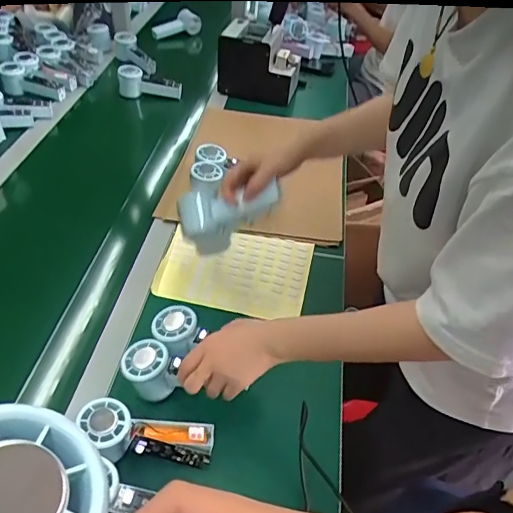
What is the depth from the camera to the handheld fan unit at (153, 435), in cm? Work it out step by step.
Edge pixels: (75, 420), (210, 456)
Real size parallel to the image plane ~ 15.8 cm
Apparent size = sqrt((210 - 75)**2 + (456 - 420)**2) = 140 px
Focal length ~ 490 px
Distance from the camera = focal length * real size / apparent size = 490 * 15.8 / 140 = 55.3 cm
